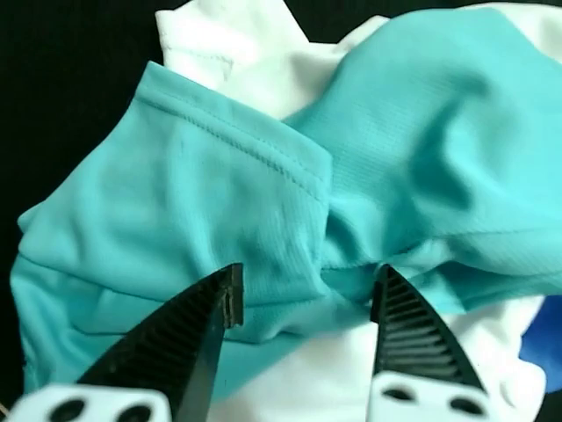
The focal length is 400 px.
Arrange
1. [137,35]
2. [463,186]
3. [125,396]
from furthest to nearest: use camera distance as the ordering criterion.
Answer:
[137,35]
[463,186]
[125,396]

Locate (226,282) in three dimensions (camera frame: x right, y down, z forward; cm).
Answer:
(-1.3, 2.3, 11.8)

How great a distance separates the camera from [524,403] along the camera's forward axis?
6.31 inches

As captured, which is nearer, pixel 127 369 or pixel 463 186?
pixel 127 369

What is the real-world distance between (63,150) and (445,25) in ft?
0.59

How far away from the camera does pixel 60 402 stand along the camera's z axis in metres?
0.07

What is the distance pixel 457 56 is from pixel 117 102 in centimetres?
15.0

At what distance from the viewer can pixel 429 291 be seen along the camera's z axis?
148 mm

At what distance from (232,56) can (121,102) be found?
0.194 ft

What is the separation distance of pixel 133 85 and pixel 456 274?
0.16 meters

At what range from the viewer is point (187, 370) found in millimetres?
86

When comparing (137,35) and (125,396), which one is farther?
(137,35)

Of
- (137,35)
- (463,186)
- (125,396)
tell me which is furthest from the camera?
(137,35)

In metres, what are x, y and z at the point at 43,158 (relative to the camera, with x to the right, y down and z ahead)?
(-0.114, -0.023, 0.202)

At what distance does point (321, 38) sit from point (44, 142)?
14.5cm

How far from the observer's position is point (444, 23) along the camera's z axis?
0.15 m

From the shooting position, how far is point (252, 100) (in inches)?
6.83

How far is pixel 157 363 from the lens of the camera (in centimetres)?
8.7

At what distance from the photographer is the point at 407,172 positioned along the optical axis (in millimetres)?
144

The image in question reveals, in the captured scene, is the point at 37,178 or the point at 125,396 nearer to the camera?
the point at 125,396

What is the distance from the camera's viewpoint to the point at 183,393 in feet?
0.26

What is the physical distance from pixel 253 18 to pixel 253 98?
0.127 ft

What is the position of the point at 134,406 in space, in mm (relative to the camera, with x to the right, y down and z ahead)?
(-24, 36, 71)
